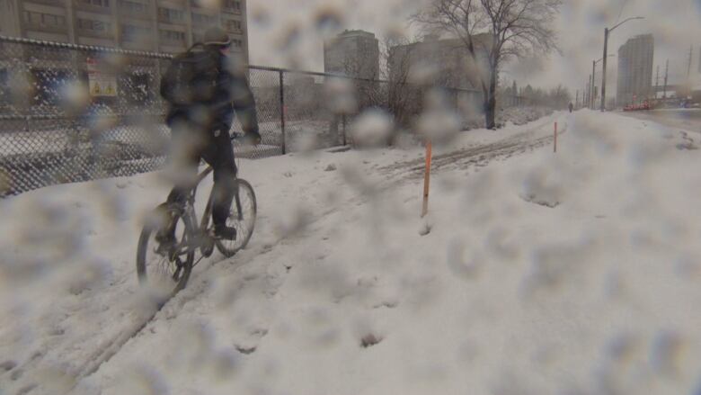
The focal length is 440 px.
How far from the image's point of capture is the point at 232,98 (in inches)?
137

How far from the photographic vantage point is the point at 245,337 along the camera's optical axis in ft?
8.82

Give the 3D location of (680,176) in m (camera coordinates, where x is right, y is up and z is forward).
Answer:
(3.96, 0.25, 5.21)

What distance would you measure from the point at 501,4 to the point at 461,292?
76.7 ft

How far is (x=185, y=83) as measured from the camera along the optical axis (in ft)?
10.6

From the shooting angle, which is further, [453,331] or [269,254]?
[269,254]

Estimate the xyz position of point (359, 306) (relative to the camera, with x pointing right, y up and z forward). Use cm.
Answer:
(6, -75, 300)

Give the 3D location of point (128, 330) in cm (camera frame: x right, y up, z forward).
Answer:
(-143, -85, 279)

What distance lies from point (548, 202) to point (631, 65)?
12.0m

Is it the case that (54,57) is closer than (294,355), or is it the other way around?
(294,355)

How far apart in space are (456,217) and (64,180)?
540 cm

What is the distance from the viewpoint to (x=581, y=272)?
9.78 ft

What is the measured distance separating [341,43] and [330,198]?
7.10 m

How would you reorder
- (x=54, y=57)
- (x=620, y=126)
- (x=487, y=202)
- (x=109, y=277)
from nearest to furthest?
(x=109, y=277)
(x=487, y=202)
(x=54, y=57)
(x=620, y=126)

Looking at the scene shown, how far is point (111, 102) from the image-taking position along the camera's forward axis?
22.4 feet

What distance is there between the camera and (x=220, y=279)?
351cm

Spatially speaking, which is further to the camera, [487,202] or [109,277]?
[487,202]

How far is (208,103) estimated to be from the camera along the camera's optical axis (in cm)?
335

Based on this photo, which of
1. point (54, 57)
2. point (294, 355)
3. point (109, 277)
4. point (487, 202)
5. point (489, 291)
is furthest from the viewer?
point (54, 57)

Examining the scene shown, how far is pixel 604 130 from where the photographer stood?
38.4ft

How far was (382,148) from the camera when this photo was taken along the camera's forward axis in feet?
40.7

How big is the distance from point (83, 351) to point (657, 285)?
3.50 m

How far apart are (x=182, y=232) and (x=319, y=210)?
2.38 meters
